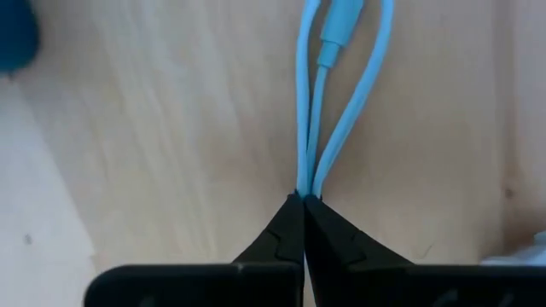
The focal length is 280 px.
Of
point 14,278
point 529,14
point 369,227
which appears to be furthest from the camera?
point 14,278

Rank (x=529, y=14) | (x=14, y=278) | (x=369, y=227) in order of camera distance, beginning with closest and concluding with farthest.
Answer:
(x=529, y=14), (x=369, y=227), (x=14, y=278)

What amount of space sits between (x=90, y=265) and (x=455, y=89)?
0.185 metres

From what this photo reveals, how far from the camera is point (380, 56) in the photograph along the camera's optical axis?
9.3 centimetres

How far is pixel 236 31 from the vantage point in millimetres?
97

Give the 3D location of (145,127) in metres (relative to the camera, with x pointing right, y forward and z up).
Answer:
(-0.054, 0.114, 0.012)

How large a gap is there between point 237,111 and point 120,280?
0.079m

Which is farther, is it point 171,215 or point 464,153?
point 171,215

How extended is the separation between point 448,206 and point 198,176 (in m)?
0.103

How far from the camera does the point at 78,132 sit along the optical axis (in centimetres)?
11.8

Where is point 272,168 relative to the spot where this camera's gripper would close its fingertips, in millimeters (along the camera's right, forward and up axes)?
(-11, 3, 14)

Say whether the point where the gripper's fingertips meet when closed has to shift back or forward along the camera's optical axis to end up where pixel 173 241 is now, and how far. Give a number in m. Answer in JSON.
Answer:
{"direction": "forward", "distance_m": 0.022}

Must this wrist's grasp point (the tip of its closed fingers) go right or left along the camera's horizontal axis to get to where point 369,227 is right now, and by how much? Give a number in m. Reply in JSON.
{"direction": "right", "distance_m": 0.030}

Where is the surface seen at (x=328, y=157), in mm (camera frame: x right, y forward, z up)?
(20, 105, 0)

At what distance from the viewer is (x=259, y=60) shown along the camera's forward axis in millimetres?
100

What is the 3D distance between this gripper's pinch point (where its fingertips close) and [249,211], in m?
0.025

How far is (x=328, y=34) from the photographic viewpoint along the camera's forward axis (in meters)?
0.092

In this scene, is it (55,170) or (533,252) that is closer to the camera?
(533,252)

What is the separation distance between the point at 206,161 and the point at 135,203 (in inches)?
1.66

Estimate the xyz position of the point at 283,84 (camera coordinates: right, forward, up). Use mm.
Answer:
(3, 101, 26)

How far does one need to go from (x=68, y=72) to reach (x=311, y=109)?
9.8 centimetres

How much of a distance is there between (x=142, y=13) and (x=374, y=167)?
0.104 metres

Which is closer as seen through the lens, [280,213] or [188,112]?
[280,213]

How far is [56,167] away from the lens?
126 mm

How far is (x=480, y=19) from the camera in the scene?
0.087 m

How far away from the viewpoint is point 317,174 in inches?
4.24

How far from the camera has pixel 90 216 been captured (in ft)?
0.434
